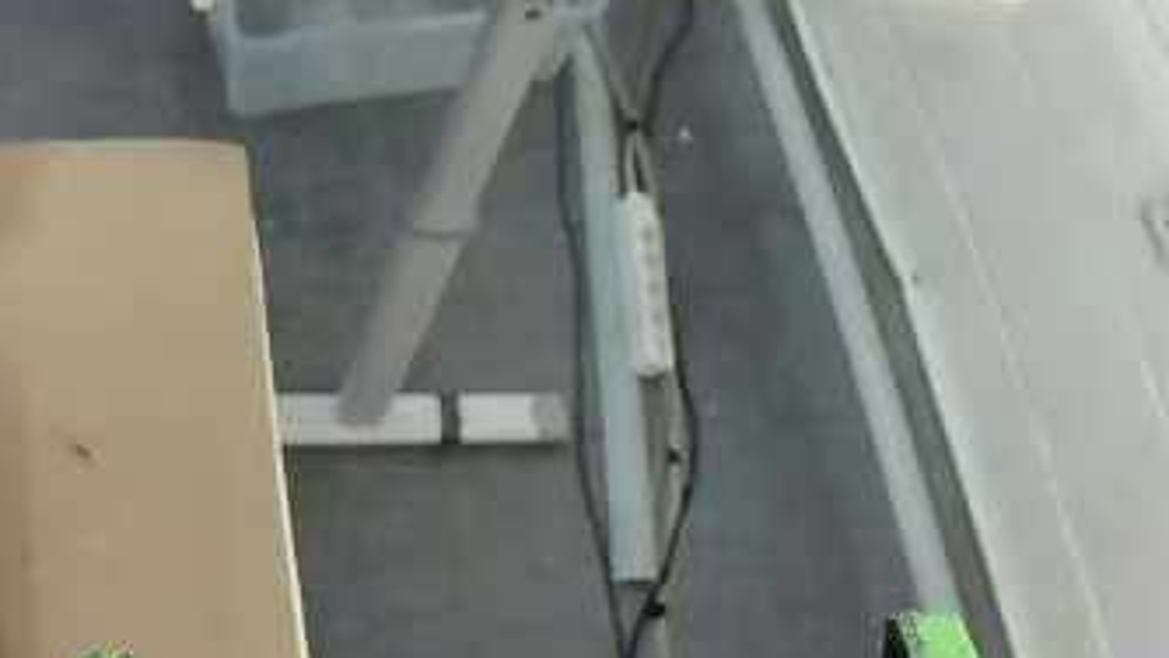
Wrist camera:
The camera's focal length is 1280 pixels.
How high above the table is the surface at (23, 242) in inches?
approx. 0 in
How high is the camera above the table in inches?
approx. 18 in
